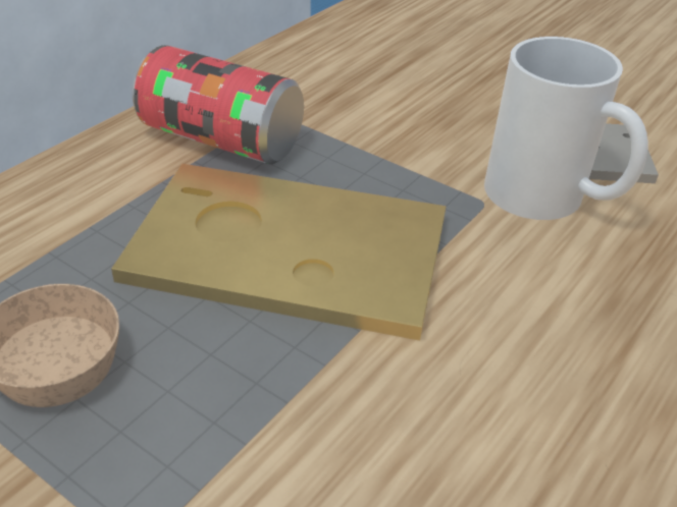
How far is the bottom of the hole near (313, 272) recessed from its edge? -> 0.4 cm
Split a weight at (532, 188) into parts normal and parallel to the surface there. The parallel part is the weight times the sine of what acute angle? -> 90 degrees
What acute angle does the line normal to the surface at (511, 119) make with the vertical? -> 90 degrees
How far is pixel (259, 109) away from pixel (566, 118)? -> 21.1 cm
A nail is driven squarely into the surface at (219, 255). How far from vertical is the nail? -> 0 degrees
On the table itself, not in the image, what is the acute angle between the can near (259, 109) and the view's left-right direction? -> 26 degrees
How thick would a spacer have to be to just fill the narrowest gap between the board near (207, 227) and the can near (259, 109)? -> 1.6 cm
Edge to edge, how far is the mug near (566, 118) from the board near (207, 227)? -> 4.5 cm
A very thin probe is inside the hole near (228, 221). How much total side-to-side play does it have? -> 4.5 cm
